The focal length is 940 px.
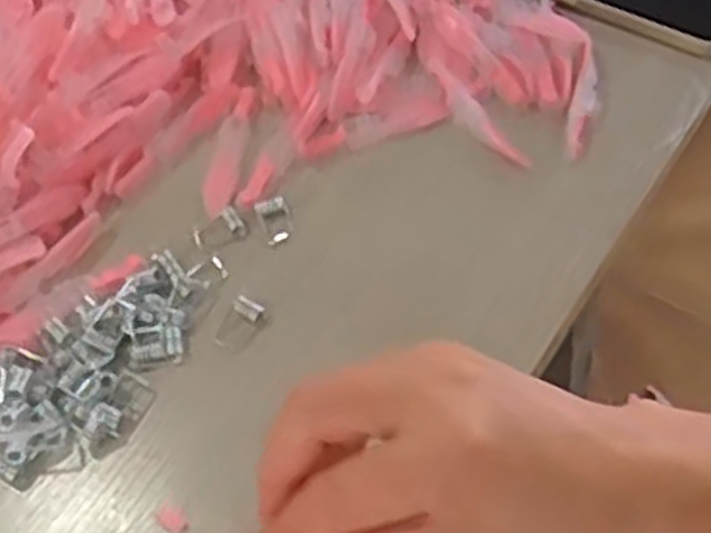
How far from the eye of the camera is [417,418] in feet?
0.850

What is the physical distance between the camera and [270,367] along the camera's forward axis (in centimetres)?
40.0

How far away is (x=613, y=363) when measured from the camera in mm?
1192

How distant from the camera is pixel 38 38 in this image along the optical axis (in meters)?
0.472

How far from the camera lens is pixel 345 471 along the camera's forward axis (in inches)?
10.19

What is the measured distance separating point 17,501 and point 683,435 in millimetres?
254

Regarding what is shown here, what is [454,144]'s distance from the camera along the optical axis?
0.444 m

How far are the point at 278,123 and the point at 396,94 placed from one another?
60mm

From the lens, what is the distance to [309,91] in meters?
0.464

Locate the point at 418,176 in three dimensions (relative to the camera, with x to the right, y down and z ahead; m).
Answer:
(0.031, -0.042, 0.439)

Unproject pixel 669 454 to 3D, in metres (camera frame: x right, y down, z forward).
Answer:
(0.101, 0.060, 0.291)

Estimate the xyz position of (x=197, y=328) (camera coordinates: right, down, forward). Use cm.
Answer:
(-6.5, 2.6, 41.3)

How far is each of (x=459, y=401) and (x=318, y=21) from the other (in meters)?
0.277

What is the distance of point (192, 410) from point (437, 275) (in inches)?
4.60

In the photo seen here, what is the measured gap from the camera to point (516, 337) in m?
0.401

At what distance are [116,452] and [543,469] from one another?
19.1 centimetres

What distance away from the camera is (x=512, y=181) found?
1.397 ft
